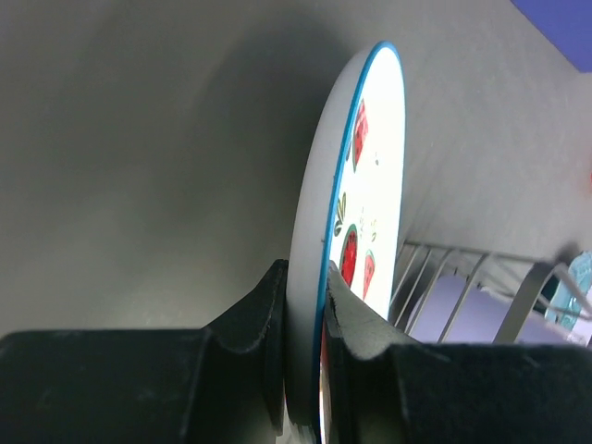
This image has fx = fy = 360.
The distance between the lens and the spot at x=465, y=101 is 30.3 cm.
The distance between the lens and the spot at x=126, y=312 is 18.1 cm.
From the viewpoint of this photo, the spot at x=475, y=212 is 36.9 cm away.
